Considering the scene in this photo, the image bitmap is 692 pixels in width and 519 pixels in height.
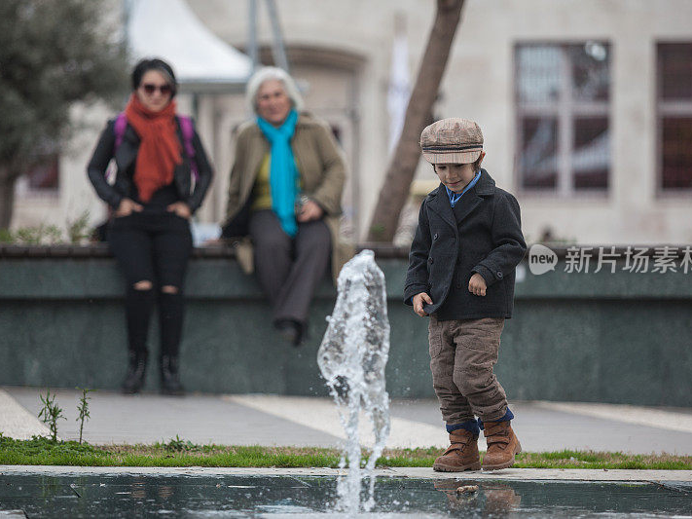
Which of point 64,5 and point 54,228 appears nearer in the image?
point 54,228

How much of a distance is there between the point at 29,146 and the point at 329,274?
30.3 ft

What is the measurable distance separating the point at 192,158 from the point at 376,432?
4027 mm

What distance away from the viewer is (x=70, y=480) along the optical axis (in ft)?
31.5

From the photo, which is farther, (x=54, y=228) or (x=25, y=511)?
(x=54, y=228)

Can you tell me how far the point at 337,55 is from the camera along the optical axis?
130 ft

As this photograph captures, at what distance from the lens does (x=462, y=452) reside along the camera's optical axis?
34.5 feet

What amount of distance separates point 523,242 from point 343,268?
4903mm

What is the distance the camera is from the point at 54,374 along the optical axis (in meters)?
16.0

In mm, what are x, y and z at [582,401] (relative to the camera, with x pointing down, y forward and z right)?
(926, 15854, 1540)

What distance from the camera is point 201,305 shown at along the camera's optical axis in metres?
16.1

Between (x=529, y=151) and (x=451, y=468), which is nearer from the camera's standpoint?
(x=451, y=468)

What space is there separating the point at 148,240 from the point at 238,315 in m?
0.95

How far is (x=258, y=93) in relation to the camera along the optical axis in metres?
15.9

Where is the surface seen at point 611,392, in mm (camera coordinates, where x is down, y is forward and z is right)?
(867, 15829, 1728)

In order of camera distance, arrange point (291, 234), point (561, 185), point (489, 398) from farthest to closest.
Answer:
point (561, 185), point (291, 234), point (489, 398)

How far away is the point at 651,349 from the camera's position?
15.8 m

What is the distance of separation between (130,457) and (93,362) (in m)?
5.41

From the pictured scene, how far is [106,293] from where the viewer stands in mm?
15858

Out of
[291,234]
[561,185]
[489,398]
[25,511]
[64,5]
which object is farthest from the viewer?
[561,185]

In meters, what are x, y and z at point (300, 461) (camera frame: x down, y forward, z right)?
(0.89, 10.75, -0.20)

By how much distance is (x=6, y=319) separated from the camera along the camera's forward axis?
1600cm

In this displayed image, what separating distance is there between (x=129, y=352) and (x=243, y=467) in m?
4.95
